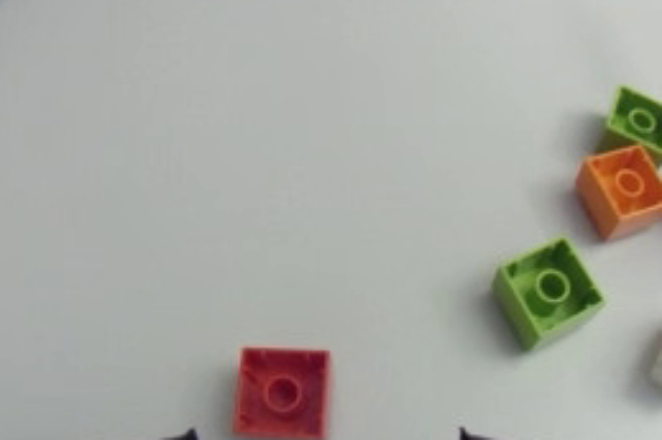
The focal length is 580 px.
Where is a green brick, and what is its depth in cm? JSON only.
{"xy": [550, 300], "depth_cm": 20.3}
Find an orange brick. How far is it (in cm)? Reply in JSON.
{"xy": [619, 182], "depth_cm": 22.5}
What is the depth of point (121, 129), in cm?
28.3
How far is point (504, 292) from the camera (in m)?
0.215
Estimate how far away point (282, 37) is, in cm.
29.7
